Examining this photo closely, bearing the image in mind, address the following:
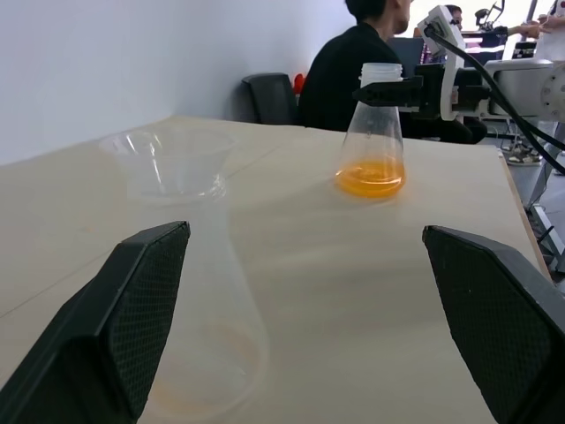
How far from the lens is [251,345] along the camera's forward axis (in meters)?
0.222

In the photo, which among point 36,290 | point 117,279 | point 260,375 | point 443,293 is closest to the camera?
point 117,279

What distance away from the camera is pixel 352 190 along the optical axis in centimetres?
45.3

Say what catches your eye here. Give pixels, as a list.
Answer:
- funnel (167, 159)

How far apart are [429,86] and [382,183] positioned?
0.132 meters

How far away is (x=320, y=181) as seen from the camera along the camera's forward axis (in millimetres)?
497

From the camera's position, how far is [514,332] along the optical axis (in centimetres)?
6.4

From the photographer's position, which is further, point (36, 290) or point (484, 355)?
point (36, 290)

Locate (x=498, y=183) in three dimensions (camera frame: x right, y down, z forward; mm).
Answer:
(310, -43, 497)

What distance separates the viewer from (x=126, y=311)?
0.063 metres

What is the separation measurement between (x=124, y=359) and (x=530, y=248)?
15.54 inches

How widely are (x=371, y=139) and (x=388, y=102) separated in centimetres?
6.3

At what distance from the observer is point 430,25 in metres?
0.311

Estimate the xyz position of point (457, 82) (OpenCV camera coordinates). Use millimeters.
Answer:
(156, -117, 307)

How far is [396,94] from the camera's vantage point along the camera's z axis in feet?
1.108

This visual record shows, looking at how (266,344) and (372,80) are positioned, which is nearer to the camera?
(266,344)

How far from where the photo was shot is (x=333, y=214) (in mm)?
412

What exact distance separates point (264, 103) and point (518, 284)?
1.106 m
